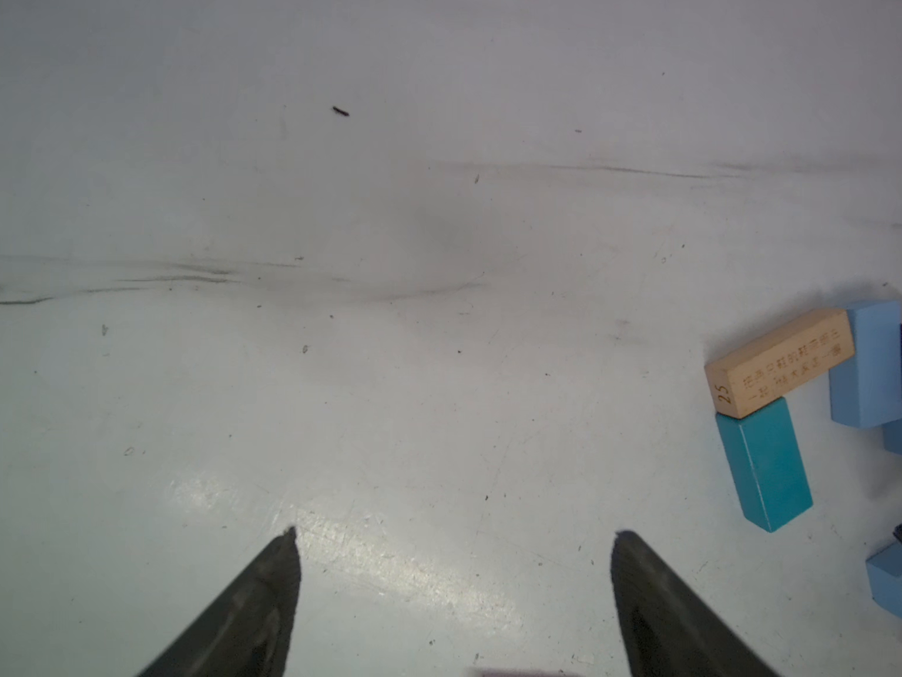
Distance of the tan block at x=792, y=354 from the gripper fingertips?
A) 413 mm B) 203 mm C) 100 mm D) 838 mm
B)
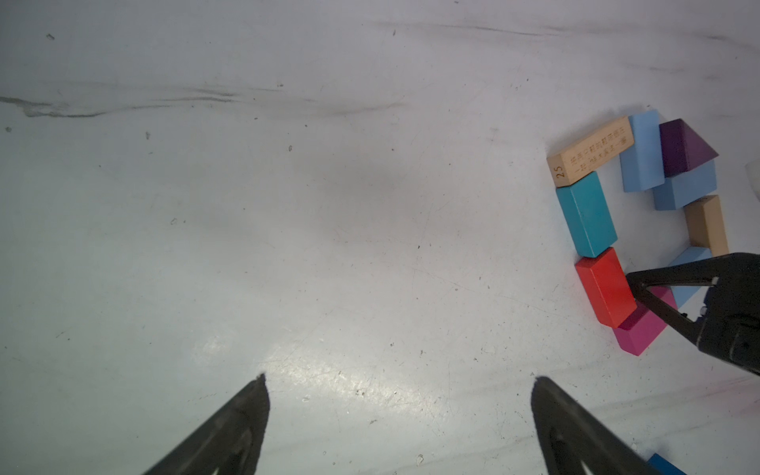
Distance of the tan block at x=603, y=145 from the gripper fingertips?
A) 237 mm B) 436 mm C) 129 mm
A)
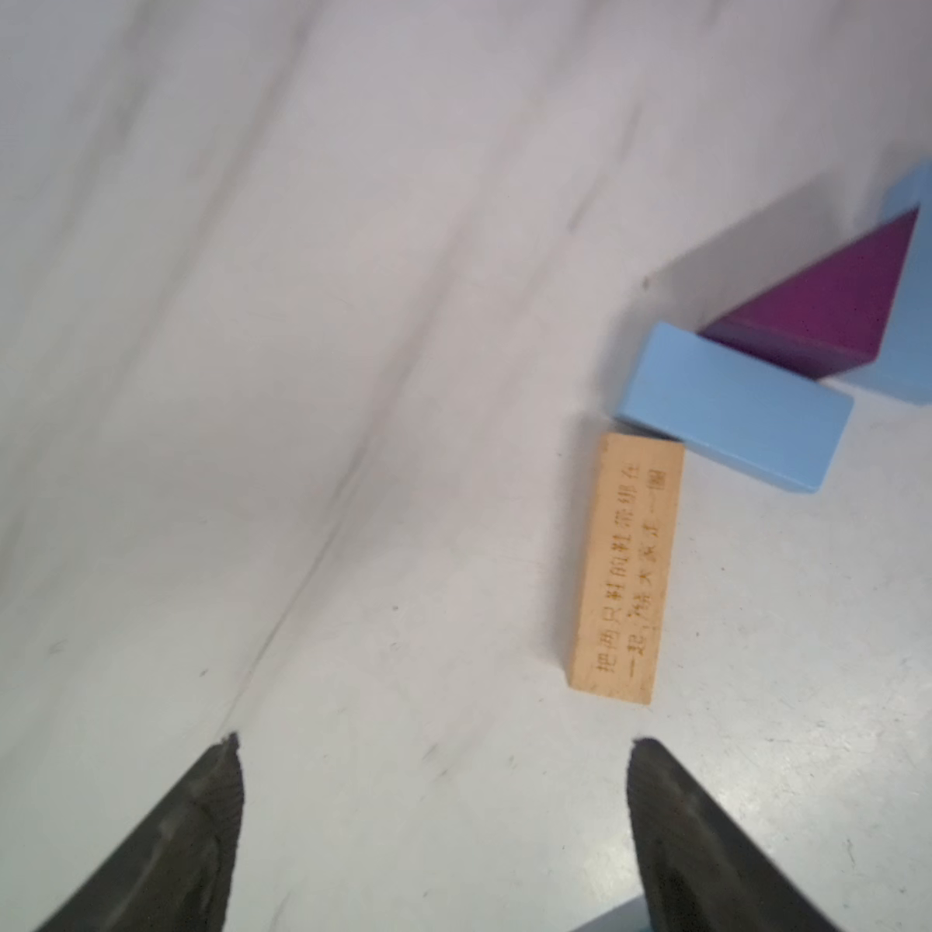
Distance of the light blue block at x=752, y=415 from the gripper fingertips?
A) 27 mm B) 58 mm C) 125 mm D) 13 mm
C)
